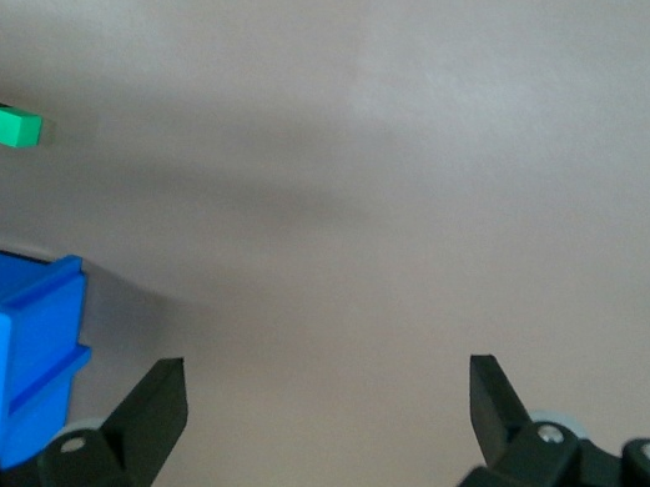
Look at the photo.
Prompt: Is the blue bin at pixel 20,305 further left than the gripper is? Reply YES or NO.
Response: YES

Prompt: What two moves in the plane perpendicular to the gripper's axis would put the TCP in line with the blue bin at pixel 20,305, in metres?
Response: 0.318 m left / 0.088 m down.

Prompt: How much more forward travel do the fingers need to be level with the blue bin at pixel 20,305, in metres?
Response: 0.298 m forward.

